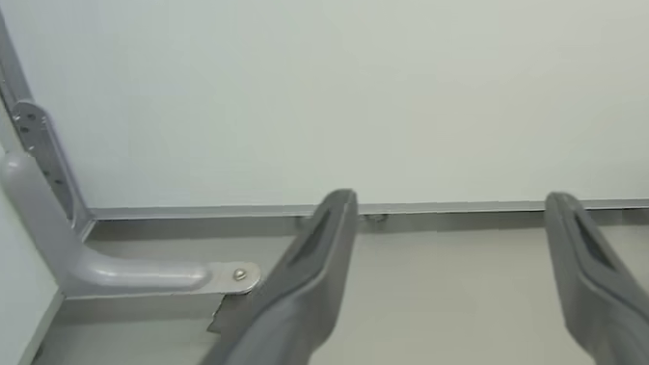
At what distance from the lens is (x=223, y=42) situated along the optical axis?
1.828 ft

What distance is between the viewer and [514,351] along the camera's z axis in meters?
0.582

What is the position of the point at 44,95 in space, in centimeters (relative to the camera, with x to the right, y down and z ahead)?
(-30.7, -9.8, 60.2)

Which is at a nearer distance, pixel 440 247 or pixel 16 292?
pixel 16 292

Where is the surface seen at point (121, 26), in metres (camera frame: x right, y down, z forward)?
(-0.209, -0.166, 0.550)

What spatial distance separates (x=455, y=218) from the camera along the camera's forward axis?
0.790 meters

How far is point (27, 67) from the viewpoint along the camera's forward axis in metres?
0.581

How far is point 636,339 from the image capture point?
0.061 meters

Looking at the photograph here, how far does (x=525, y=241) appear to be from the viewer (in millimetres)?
740

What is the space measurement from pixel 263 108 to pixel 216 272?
210mm

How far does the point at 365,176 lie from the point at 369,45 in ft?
0.636

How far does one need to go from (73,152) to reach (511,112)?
55.7cm

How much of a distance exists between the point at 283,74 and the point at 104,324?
390 mm

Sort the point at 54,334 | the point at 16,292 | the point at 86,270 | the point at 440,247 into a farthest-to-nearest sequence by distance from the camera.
the point at 440,247
the point at 54,334
the point at 86,270
the point at 16,292

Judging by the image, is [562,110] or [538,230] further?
[538,230]

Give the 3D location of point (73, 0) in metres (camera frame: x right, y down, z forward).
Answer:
(-0.248, -0.185, 0.535)

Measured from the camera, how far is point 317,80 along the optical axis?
0.582 meters

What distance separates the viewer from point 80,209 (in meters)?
0.694

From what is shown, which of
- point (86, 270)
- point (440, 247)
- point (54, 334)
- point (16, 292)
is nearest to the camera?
point (16, 292)

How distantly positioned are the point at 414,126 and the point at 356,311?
26.5 cm

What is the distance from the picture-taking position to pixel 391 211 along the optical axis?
0.712 m

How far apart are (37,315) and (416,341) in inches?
16.52

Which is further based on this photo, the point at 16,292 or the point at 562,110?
the point at 562,110
